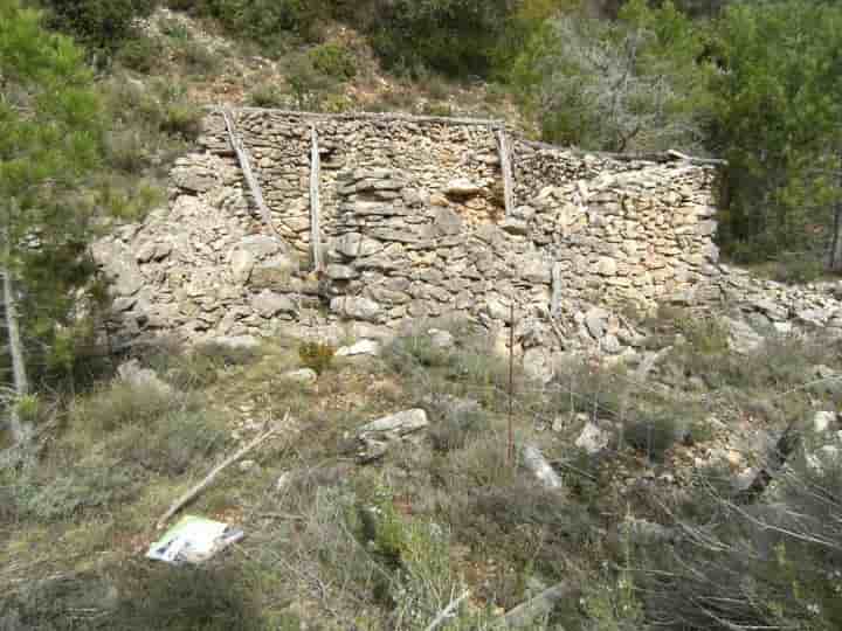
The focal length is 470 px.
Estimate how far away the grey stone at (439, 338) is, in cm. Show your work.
Edges: (429, 338), (454, 338)
Actual size ≈ 29.0 cm
Size in the image = 454 − 429 = 25 px
Depth = focal length × actual size / size in the image = 470 × 29.0 / 25 = 545.2 cm
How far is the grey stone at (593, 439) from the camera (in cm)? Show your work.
Edges: (579, 431), (606, 447)
Actual size ≈ 26.5 cm
Size in the image = √((606 − 579)² + (447 − 431)²) = 31 px
Depth = focal length × actual size / size in the image = 470 × 26.5 / 31 = 401.8 cm
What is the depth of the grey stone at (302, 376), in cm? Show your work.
Edges: (282, 375), (317, 375)
Actual size ≈ 36.4 cm
Size in the image = 317 − 282 = 35 px
Depth = focal length × actual size / size in the image = 470 × 36.4 / 35 = 488.8 cm
